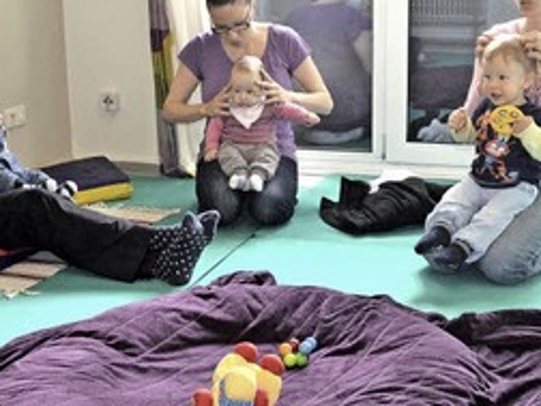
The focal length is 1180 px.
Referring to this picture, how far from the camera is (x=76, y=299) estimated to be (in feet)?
11.1

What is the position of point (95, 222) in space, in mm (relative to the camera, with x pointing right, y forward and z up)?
(-540, 3616, -60)

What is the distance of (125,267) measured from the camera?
353 centimetres

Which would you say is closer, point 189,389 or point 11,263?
point 189,389

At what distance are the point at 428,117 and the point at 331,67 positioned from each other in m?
0.46

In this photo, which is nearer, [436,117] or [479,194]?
[479,194]

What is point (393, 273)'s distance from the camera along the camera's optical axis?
11.6ft

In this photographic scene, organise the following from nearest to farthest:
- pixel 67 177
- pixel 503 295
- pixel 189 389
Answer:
pixel 189 389
pixel 503 295
pixel 67 177

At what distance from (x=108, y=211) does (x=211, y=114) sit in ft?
1.82

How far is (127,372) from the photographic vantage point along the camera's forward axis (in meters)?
2.68

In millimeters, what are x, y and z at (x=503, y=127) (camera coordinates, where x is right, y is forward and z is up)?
(671, 3425, 216)

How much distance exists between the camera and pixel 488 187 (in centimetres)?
361

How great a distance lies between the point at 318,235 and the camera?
399cm

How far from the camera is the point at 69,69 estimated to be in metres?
5.06

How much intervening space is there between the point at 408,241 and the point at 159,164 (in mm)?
1442

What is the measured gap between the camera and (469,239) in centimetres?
344

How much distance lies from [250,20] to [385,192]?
755 millimetres

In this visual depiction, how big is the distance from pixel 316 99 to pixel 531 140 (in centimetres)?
94

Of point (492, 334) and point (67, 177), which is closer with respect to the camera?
point (492, 334)

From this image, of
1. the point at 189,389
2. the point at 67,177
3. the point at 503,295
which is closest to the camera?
the point at 189,389

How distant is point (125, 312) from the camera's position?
9.75 feet

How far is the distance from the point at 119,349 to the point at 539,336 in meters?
1.01

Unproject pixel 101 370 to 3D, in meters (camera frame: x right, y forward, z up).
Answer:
(-0.38, 2.65, -0.38)
